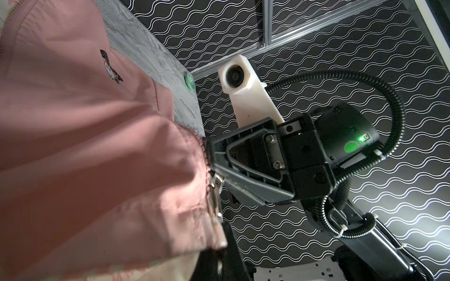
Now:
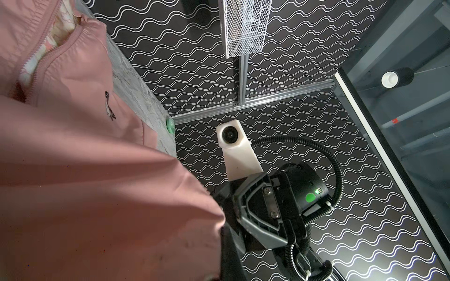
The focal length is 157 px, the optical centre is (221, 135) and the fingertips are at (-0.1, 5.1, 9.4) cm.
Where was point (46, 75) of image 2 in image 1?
[18, 41]
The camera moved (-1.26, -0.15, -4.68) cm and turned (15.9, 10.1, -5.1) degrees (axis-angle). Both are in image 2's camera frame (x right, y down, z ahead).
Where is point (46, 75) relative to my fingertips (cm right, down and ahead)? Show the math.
In image 1: (18, 41)
Lens distortion: small
With the camera's turn undone = (18, 41) rotated by (-15.9, -10.1, 5.1) degrees = (-24, 56)
Shift in x = -24 - 46 = -70 px
Pixels from centre = -24 - 221 = -245 px
Depth = (focal length × move right - pixels from centre × move ahead) / shift = (157 × (-1.26) - (-245) × (-4.68)) / (-70) = (-197.82 - 1146.6) / (-70) = -1344.42 / (-70) = 19.2 cm
Right of the camera ≈ -21.6 cm
Down from the camera ≈ -6.9 cm
Offset = (right, down, depth) - fingertips = (-21.6, -6.9, 19.2) - (-0.1, 5.1, 9.4) = (-21.5, -12.0, 9.8) cm
Between the fingers? no
